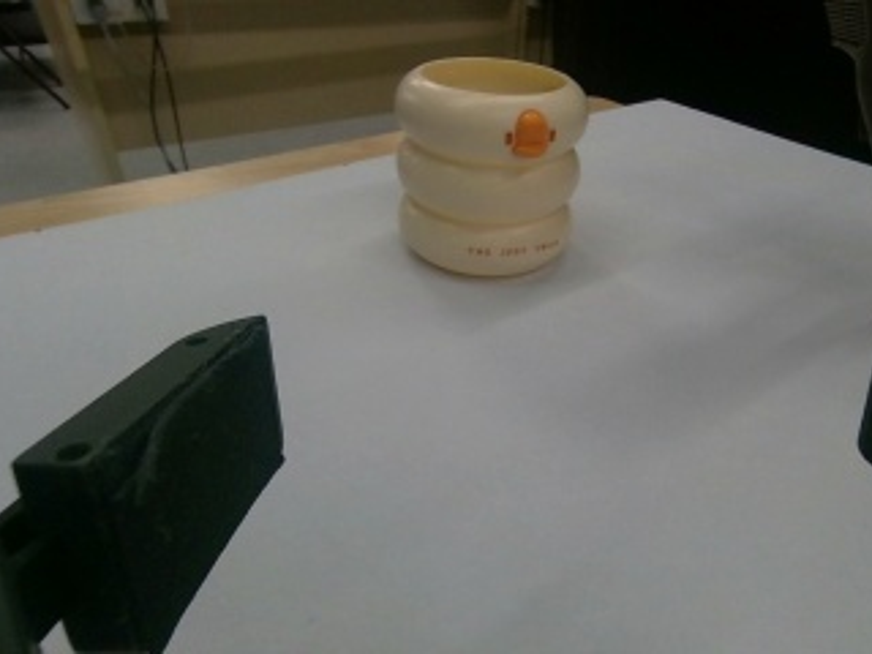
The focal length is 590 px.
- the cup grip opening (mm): 97
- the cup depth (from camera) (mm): 278
